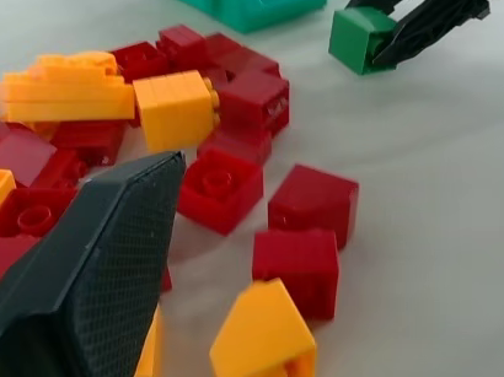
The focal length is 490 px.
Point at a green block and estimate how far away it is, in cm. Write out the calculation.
Location: (359, 28)
Edge pixels: (362, 74), (363, 8)
Apparent size = √((363 - 362)² + (74 - 8)²) = 66 px
Actual size ≈ 4.7 cm
Distance from the camera = focal length × actual size / apparent size = 490 × 4.7 / 66 = 34.9 cm
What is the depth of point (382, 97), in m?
0.31
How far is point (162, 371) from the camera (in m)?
0.16
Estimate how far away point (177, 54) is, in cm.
29.2
